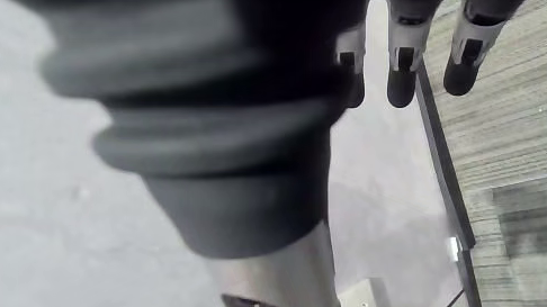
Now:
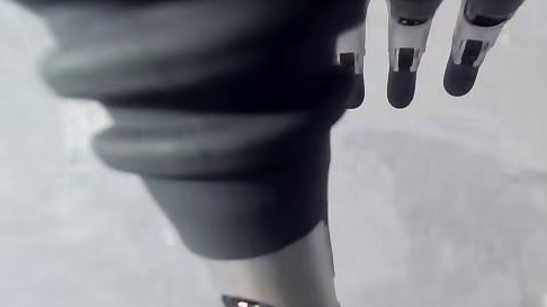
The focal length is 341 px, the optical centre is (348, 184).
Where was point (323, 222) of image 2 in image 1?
on the gripper
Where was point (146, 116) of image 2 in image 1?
on the gripper
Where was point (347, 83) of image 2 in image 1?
on the gripper
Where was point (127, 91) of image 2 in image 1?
on the gripper
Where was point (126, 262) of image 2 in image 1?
out of view
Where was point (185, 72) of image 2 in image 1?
on the gripper
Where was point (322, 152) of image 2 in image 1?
on the gripper
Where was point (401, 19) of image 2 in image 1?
on the gripper
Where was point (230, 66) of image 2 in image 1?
on the gripper
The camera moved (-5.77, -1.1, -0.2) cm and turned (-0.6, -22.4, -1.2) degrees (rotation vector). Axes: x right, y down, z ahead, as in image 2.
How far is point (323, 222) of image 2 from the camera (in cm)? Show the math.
In image 1: it moves with the camera, so can't triangulate
Depth ≈ 7.2 cm
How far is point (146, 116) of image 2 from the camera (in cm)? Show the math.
In image 1: it moves with the camera, so can't triangulate
Depth ≈ 5.0 cm
